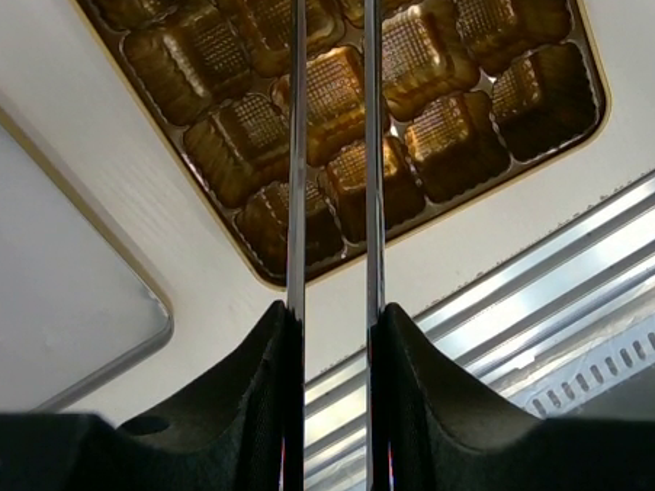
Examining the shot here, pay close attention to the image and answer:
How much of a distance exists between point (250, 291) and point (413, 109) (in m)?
0.147

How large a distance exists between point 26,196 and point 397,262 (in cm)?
20.5

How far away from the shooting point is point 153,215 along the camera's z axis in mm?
314

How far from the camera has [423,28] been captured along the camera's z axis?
264 millimetres

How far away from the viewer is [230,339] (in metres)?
0.350

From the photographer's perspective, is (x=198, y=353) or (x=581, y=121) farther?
(x=198, y=353)

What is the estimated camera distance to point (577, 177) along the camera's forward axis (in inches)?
12.67

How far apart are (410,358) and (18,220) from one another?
0.275m

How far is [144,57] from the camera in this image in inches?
9.57

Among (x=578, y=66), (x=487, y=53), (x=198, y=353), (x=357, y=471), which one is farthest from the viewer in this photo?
(x=357, y=471)

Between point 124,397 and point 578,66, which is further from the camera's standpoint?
point 124,397

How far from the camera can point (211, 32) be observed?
0.866 ft

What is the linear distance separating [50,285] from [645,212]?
351 mm

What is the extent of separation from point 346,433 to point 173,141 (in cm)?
23.7

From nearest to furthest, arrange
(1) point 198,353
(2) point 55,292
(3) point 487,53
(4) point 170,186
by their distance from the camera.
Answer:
(3) point 487,53 → (4) point 170,186 → (2) point 55,292 → (1) point 198,353

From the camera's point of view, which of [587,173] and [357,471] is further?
[357,471]

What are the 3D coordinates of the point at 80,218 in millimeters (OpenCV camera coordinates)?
(-133, -14, 312)

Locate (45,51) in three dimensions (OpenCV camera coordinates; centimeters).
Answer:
(-13.5, -9.3, 27.6)

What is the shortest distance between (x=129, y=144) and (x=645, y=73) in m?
0.276

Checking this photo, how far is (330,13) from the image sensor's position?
253mm

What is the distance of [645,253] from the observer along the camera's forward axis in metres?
0.344

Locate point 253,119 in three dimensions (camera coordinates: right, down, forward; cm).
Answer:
(-3.6, -6.1, 28.1)

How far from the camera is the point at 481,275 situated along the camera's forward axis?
13.55 inches
